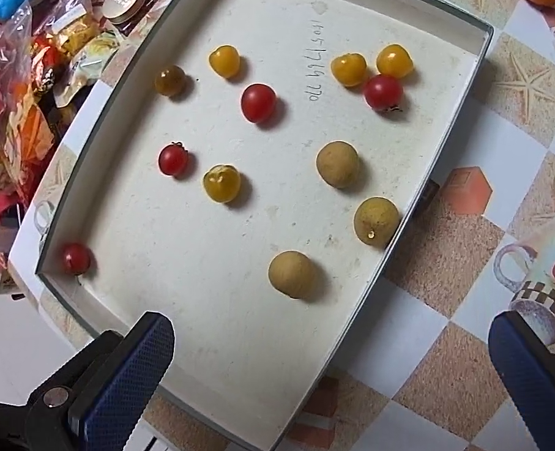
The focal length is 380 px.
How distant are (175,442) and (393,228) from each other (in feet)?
0.71

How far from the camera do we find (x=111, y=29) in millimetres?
473

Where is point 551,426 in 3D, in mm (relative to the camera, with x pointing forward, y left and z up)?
(62, -63, -50)

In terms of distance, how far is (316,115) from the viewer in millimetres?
230

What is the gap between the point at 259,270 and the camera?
0.763 ft

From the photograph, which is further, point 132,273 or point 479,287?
point 132,273

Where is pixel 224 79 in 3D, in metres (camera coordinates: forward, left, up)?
(0.249, 0.040, 0.101)

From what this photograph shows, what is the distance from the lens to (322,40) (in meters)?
0.23

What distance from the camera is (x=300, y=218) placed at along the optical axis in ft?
0.75

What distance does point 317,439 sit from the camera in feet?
0.72

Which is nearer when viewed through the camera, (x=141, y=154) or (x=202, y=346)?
(x=202, y=346)

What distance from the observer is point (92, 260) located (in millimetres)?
269

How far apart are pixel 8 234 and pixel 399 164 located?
557 millimetres

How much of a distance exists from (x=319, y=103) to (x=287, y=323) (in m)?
0.14

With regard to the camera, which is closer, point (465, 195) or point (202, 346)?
point (465, 195)

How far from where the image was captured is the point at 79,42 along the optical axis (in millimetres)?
456

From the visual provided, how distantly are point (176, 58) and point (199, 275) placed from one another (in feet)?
0.54

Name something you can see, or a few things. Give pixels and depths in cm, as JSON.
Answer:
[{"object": "desk", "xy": [517, 299], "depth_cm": 19.5}]
